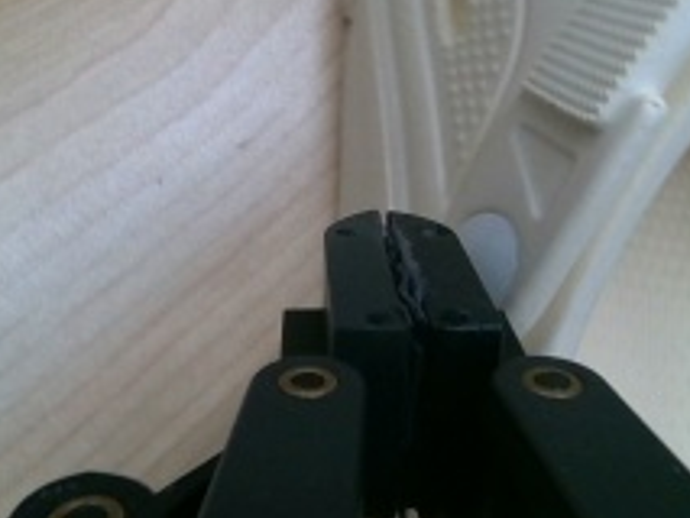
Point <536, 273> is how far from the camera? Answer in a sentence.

The range from the camera to point <536, 273> is 4.0 inches.

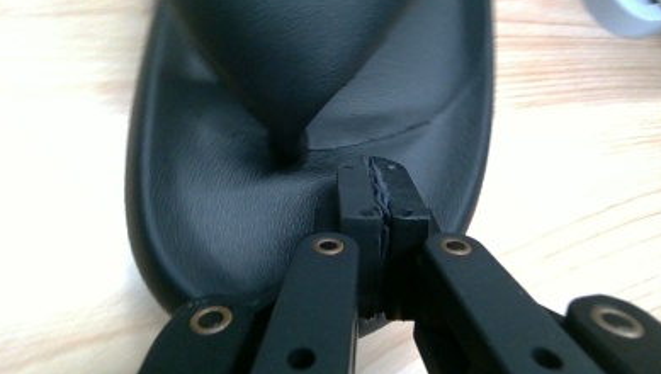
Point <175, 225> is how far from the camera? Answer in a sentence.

The range from the camera to point <175, 225> is 3.6 inches.

